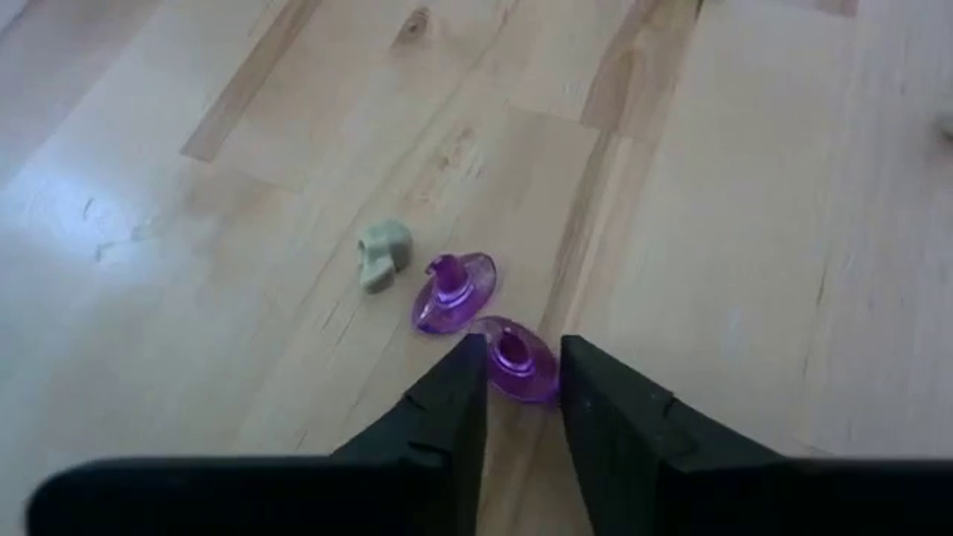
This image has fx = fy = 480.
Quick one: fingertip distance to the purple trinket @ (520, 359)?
About 0.2 centimetres
